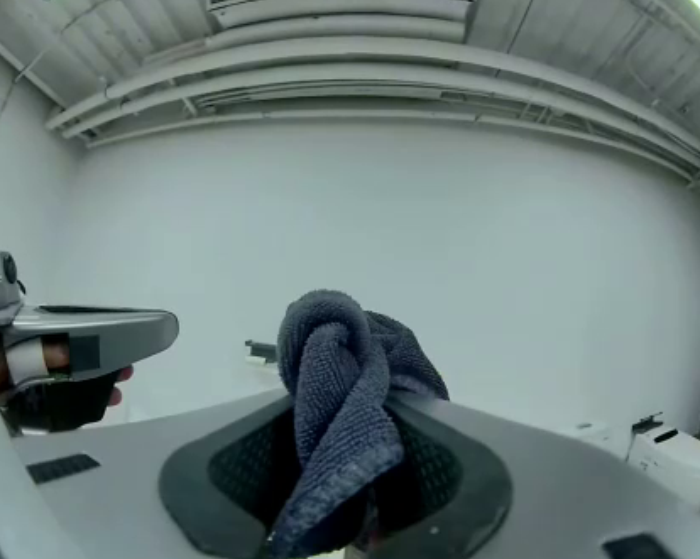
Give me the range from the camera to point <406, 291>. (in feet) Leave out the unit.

4.2

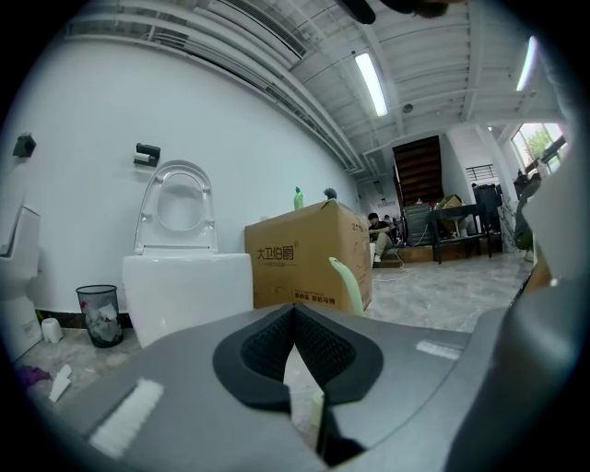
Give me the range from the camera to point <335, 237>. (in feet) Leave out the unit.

2.0

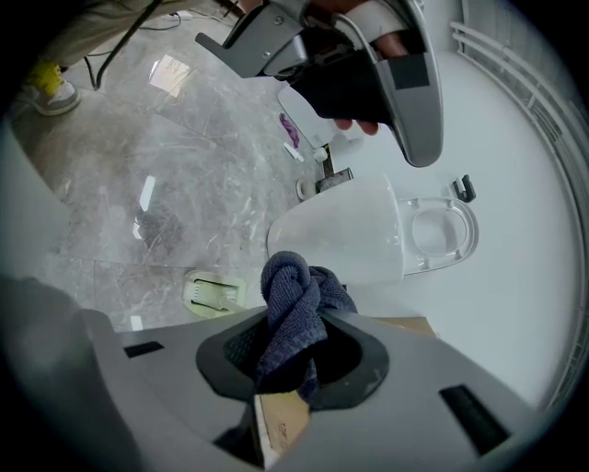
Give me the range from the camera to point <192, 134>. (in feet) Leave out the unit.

1.1

